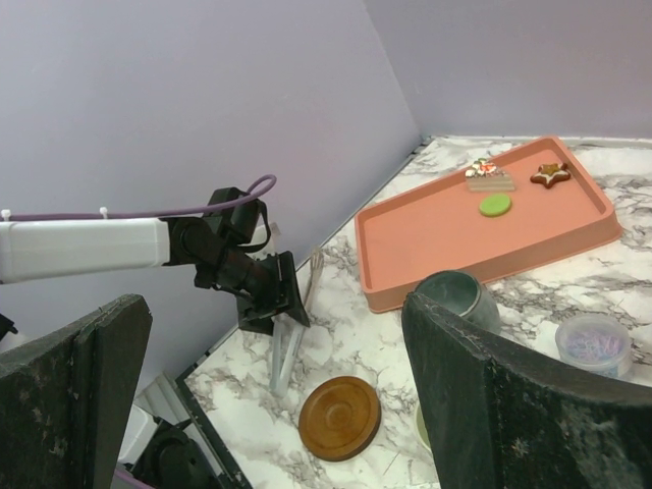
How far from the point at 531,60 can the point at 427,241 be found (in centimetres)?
32.4

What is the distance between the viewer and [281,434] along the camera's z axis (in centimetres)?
57.8

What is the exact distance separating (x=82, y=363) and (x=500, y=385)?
0.292 feet

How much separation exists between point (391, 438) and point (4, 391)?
0.496 metres

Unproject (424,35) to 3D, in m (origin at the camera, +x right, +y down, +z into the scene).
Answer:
(0.176, -0.378, 0.815)

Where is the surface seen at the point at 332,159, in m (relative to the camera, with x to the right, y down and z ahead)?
(0.012, -0.171, 0.898)

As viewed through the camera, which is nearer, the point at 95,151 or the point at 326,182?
the point at 95,151

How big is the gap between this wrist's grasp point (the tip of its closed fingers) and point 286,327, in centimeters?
54.0

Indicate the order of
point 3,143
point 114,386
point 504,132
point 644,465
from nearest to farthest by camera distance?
1. point 644,465
2. point 114,386
3. point 3,143
4. point 504,132

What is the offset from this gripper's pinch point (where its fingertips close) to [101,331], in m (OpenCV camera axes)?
(-0.039, 0.002, -0.040)

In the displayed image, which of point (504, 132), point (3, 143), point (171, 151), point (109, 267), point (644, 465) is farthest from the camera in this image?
point (504, 132)

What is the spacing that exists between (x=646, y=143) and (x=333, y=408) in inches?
22.91

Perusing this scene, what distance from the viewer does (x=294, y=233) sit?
2.907 feet

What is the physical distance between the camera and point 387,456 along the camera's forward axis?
19.47 inches

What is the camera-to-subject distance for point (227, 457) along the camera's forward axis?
588 mm

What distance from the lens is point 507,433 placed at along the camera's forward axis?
8.0 cm

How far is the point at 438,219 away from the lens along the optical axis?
732mm

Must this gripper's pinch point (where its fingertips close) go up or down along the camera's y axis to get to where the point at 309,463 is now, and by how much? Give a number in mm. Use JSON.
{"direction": "down", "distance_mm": 244}

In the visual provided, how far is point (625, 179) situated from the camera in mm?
639

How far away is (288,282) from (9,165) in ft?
1.394

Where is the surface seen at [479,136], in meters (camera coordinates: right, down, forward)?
(0.298, -0.213, 0.894)

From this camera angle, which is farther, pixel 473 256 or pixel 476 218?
pixel 476 218

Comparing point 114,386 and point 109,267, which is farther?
point 109,267

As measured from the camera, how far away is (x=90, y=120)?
62.5 cm

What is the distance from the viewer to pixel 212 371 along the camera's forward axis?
0.737 meters

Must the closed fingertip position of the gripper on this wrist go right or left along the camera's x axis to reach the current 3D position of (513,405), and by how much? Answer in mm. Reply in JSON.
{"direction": "right", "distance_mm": 50}

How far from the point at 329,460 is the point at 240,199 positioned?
0.336m
